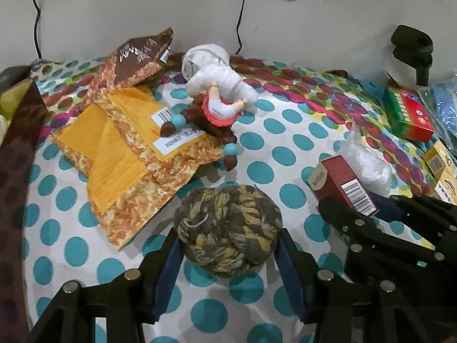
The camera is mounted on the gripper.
From what you can see, is the yellow-and-brown yarn ball too wide to fit between fingers opened to 0.03 metres? Answer yes or no.
Answer: yes
How do I get the yellow-and-brown yarn ball at (227, 227) to the location of the dotted cloth at (223, 335)? Answer in camera directions: left/right, up/down, forward/back. I need it in meters. Count right and up and forward as positive.
Answer: (-0.003, -0.081, 0.015)
